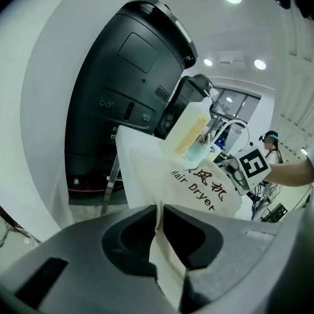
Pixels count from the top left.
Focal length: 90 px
less depth (the spot at pixel [207, 92] vs the spot at pixel [225, 83]) = spot at pixel [207, 92]
depth margin the spot at pixel [216, 80] over the spot at pixel [123, 136] (feet) = 12.8
dist the spot at pixel [207, 92] to the spot at pixel [225, 83] (feet) = 19.3
the spot at pixel [239, 117] camera depth (feet) = 12.2
